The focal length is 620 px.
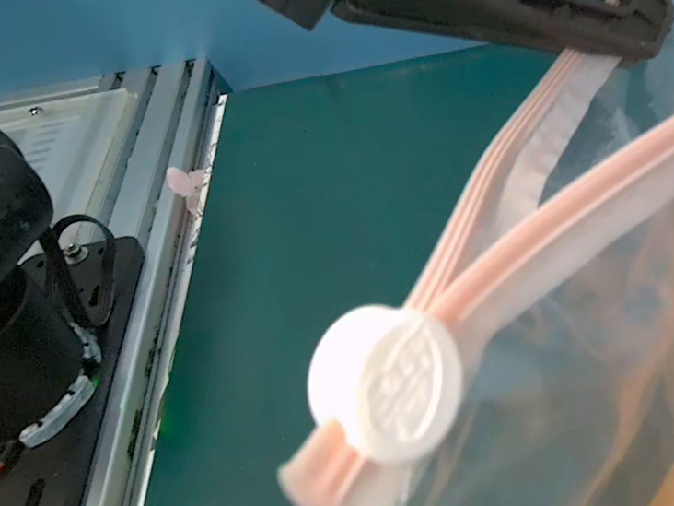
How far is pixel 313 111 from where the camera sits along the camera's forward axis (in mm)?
509

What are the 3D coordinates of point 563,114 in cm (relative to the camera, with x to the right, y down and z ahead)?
(5.3, -3.0, 13.7)

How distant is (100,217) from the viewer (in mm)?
467

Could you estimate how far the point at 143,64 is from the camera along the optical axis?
597mm

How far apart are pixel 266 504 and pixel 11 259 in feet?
0.464

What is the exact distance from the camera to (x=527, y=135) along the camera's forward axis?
0.134 metres

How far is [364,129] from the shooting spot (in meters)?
0.477

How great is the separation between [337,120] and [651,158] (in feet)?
1.346

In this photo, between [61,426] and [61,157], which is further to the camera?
[61,157]

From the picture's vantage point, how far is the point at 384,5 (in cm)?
13.2

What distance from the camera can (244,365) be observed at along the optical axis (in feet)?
1.158

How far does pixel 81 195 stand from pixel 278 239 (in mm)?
163

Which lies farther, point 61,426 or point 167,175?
point 167,175

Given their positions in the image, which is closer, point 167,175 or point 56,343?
point 56,343

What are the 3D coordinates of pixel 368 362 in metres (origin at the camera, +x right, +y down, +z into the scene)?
(0.005, 0.015, 0.092)

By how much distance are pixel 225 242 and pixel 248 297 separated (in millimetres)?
53

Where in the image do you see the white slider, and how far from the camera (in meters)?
(384, 382), 0.092 meters

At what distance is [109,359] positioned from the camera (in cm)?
37.3
